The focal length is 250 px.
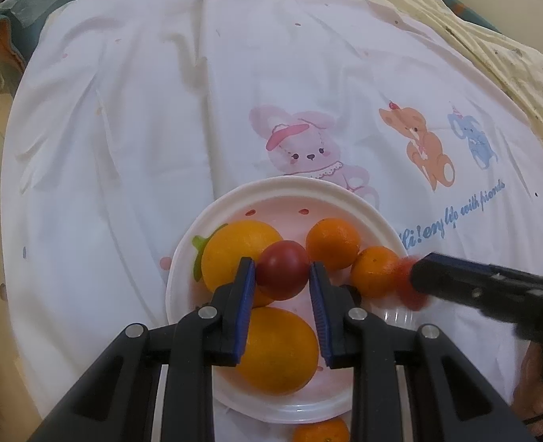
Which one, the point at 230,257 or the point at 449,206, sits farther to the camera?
the point at 449,206

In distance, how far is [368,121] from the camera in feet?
0.870

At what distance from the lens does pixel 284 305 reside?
19.0 cm

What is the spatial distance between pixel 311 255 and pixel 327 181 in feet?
0.257

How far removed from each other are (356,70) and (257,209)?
0.907ft

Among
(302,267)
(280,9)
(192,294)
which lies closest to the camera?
(302,267)

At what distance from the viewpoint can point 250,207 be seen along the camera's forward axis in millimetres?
202

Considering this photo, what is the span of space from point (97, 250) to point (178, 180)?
94 mm

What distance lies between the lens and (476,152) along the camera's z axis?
0.284 meters

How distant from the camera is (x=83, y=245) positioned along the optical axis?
0.156m

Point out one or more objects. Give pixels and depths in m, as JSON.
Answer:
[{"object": "pink rabbit", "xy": [302, 145], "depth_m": 0.239}, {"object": "plate", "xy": [287, 185], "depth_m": 0.208}]

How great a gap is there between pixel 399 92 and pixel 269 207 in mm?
289

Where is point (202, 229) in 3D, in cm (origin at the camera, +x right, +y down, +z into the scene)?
(-5.3, 0.7, 18.2)

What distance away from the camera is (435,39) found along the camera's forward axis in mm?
447

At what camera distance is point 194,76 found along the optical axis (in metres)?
0.238

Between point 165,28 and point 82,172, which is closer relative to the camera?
point 82,172

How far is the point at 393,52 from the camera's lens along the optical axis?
1.169 feet

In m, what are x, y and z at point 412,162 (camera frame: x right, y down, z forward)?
(0.161, -0.065, 0.242)
